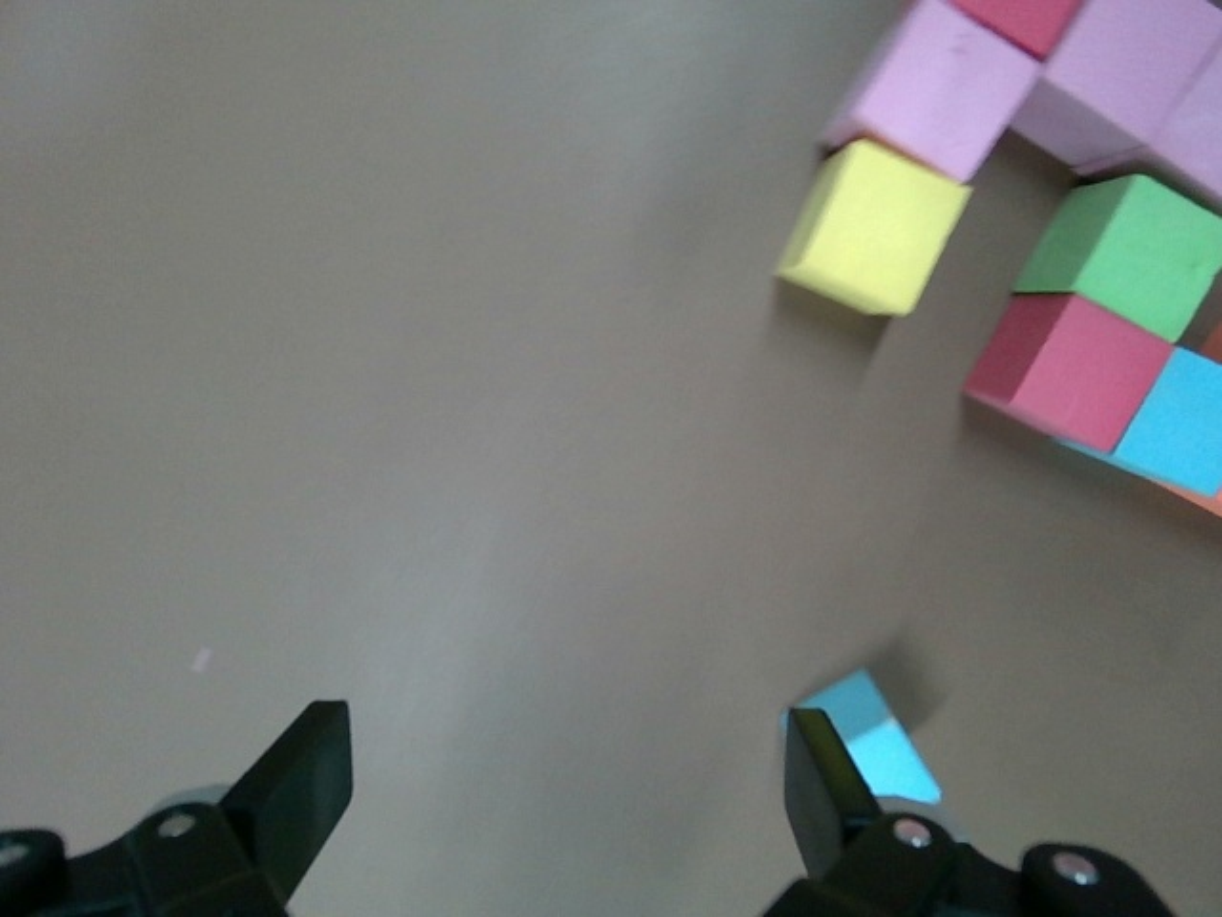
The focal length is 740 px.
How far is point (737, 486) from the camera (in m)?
0.44
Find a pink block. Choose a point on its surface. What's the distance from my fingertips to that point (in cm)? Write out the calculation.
Where the fingertips would meet: pixel (570, 746), depth ~ 16.4 cm
Pink block: pixel (1066, 367), depth ~ 36.7 cm
Forward = object depth - fingertip depth = 36.7 - 16.4 = 20.3 cm
Right of the fingertips ~ 23.5 cm
Down from the fingertips ~ -11.2 cm
Total distance = sqrt(forward**2 + right**2 + down**2) = sqrt(20.3**2 + 23.5**2 + (-11.2)**2) = 33.0 cm
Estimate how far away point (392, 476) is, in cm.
44.5
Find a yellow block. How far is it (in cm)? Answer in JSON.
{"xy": [881, 214], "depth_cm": 35.4}
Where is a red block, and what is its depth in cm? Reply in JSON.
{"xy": [1028, 33], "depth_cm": 33.6}
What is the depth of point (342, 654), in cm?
47.2
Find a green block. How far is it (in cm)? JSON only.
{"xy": [1131, 247], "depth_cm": 35.3}
